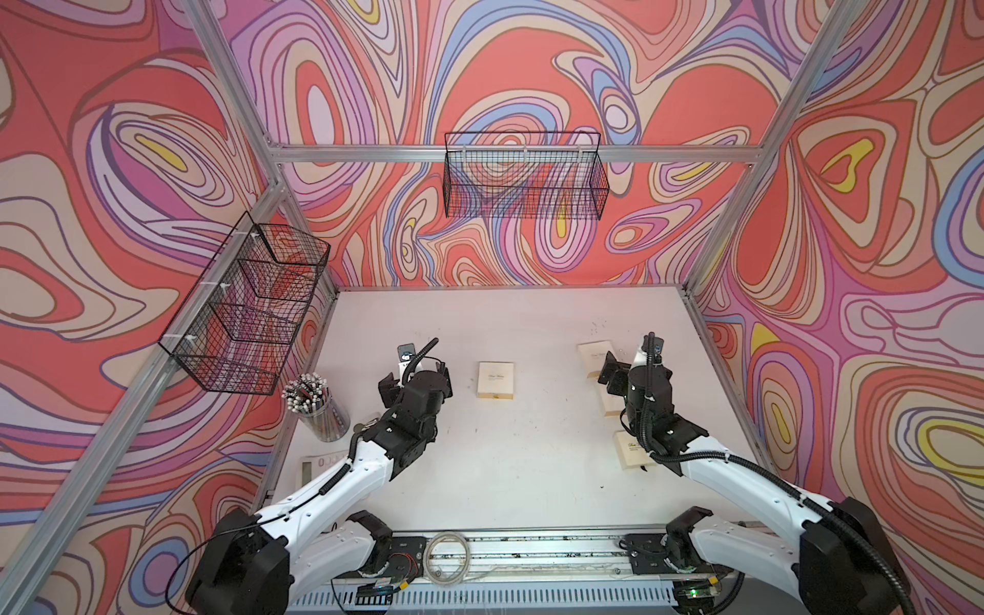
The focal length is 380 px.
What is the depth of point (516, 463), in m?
0.872
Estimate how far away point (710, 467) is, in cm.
54.2
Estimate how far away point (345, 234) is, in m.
1.100
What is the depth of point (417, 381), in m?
0.622
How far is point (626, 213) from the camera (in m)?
1.067
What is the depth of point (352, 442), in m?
0.553
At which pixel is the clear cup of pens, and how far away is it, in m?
(309, 395), 0.777 m
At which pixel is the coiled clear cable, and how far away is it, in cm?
(446, 533), 75.7 cm
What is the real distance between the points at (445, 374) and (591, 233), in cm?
64.3
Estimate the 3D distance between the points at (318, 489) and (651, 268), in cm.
111.8
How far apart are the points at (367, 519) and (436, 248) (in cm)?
75.8
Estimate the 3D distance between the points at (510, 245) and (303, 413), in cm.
72.1
